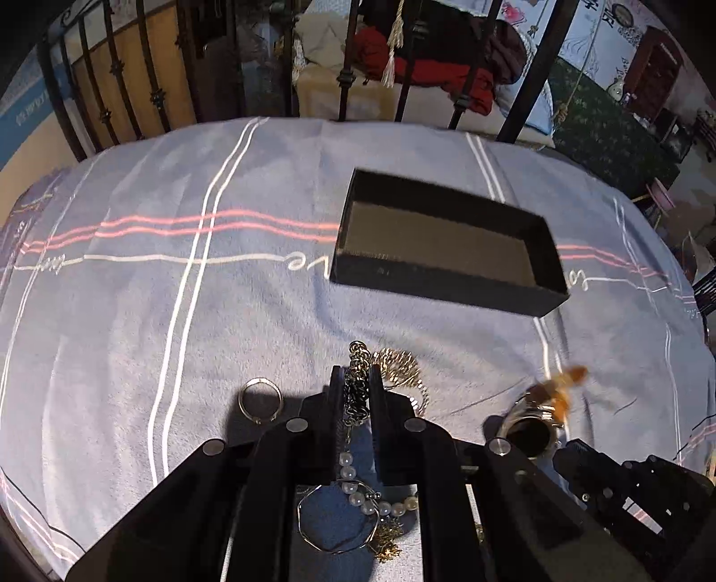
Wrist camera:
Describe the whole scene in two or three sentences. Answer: A dark two-fingered gripper reaches over a blue-grey cloth, holding a chain among scattered jewellery that includes a ring and a string of pearl-like beads. An empty, open black box sits further back on the cloth. Behind it are dark metal bars, with a pile of fabrics including something red beyond them.
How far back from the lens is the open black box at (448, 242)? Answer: 24.0 centimeters.
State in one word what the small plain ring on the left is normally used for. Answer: Adornment
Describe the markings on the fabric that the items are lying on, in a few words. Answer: White and pink lines with cursive lettering
